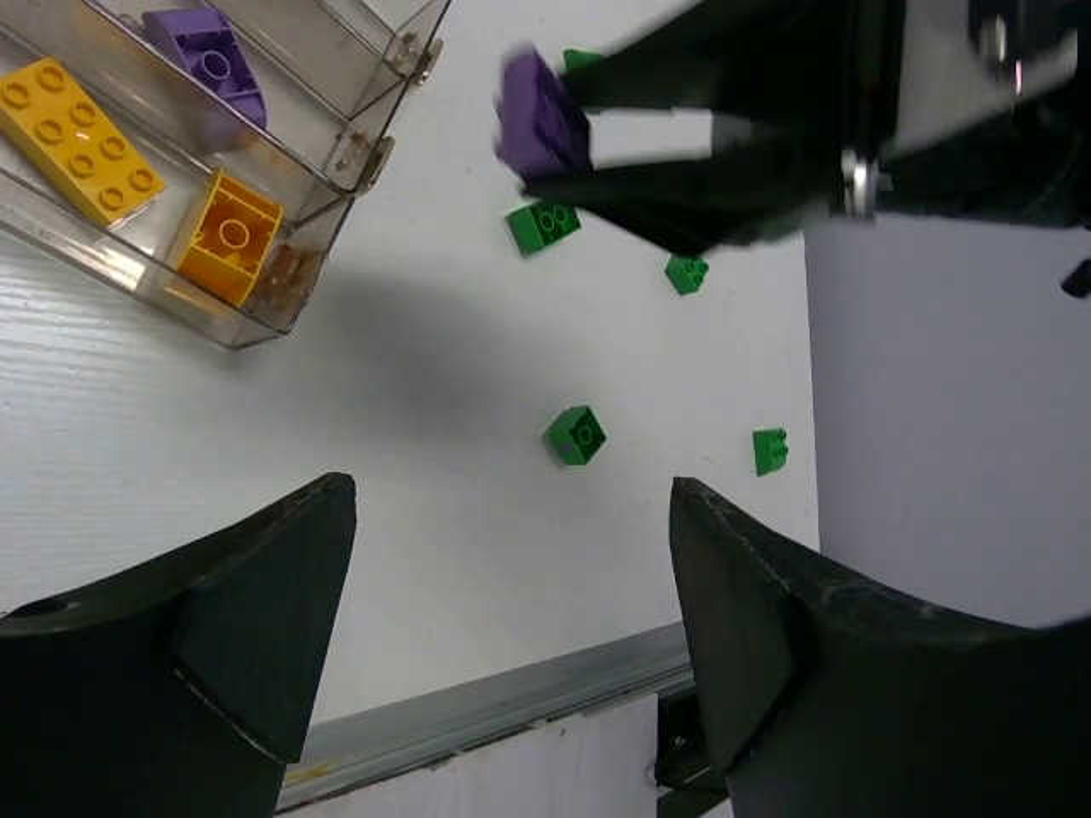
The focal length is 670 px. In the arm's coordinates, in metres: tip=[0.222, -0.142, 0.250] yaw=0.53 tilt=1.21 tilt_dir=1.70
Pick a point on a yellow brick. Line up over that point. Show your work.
Yellow brick: at (55, 123)
Going straight down, the gripper lands at: (166, 502)
Gap right in the image ≈ -0.064 m
Gap up in the image ≈ 0.154 m
Image right, in the arm's axes = (cos(yaw), sin(yaw)) = (cos(0.53), sin(0.53)) = (0.863, 0.506)
Image up, in the arm's axes = (-sin(yaw), cos(yaw)) = (-0.506, 0.863)
Move = gap right × image right + gap up × image up = -0.064 × (0.863, 0.506) + 0.154 × (-0.506, 0.863) = (-0.133, 0.101) m
Target = tip + move = (0.222, -0.142) + (-0.133, 0.101) = (0.089, -0.041) m
Distance to move = √((-0.133)² + 0.101²) = 0.167 m
Lined up before the move (within 0.02 m)? 0.167 ≥ 0.02, so no
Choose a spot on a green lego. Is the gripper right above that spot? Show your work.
Green lego: at (573, 435)
Going straight down, the gripper lands at: (166, 502)
Gap right in the image ≈ 0.261 m
Gap up in the image ≈ 0.053 m
Image right, in the arm's axes = (cos(yaw), sin(yaw)) = (cos(0.53), sin(0.53)) = (0.863, 0.506)
Image up, in the arm's axes = (-sin(yaw), cos(yaw)) = (-0.506, 0.863)
Move = gap right × image right + gap up × image up = 0.261 × (0.863, 0.506) + 0.053 × (-0.506, 0.863) = (0.198, 0.178) m
Target = tip + move = (0.222, -0.142) + (0.198, 0.178) = (0.420, 0.036) m
Distance to move = √(0.198² + 0.178²) = 0.266 m
Lined up (within 0.02 m)? 0.266 ≥ 0.02, so no
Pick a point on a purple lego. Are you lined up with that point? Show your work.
Purple lego: at (542, 126)
Going straight down, the gripper lands at: (166, 502)
Gap right in the image ≈ 0.046 m
Gap up in the image ≈ 0.124 m
Image right, in the arm's axes = (cos(yaw), sin(yaw)) = (cos(0.53), sin(0.53)) = (0.863, 0.506)
Image up, in the arm's axes = (-sin(yaw), cos(yaw)) = (-0.506, 0.863)
Move = gap right × image right + gap up × image up = 0.046 × (0.863, 0.506) + 0.124 × (-0.506, 0.863) = (-0.023, 0.130) m
Target = tip + move = (0.222, -0.142) + (-0.023, 0.130) = (0.199, -0.012) m
Distance to move = √((-0.023)² + 0.130²) = 0.132 m
Lined up (within 0.02 m)? 0.132 ≥ 0.02, so no
